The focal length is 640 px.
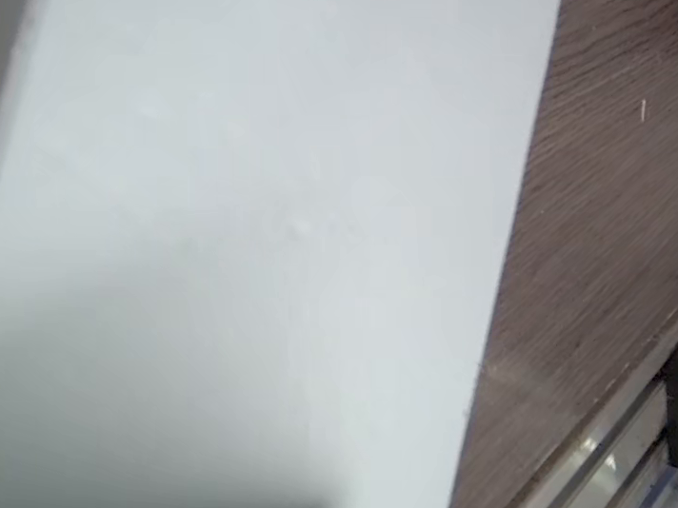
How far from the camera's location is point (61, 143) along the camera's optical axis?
0.206 ft

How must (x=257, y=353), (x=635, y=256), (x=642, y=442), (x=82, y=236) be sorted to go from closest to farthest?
(x=82, y=236), (x=257, y=353), (x=635, y=256), (x=642, y=442)

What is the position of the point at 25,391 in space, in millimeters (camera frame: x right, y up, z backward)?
(-33, -14, -62)

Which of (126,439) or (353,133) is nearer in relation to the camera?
(126,439)

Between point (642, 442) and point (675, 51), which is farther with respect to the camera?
point (642, 442)

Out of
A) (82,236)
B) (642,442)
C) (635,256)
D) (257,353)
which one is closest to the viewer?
(82,236)

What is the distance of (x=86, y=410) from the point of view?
0.068 metres

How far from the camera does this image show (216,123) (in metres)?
0.078

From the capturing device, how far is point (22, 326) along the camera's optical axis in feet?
0.202

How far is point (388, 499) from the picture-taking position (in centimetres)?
11.0

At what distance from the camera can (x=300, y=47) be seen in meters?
0.086

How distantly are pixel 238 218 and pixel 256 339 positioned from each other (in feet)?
0.051

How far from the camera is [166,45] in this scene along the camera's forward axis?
7.1 centimetres

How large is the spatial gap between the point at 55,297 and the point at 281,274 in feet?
0.107

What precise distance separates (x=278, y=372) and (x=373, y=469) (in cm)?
2.7

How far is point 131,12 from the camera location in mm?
68

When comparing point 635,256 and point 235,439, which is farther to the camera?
point 635,256

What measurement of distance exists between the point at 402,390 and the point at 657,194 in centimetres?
23.7

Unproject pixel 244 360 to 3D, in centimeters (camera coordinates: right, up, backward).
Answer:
(-1.3, -1.3, -8.5)

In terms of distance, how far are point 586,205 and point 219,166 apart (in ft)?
0.684

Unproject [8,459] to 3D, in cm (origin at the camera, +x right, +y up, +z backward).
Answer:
(-3.5, -2.0, -6.2)

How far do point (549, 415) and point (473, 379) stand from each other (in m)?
0.148

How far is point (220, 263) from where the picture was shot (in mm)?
80
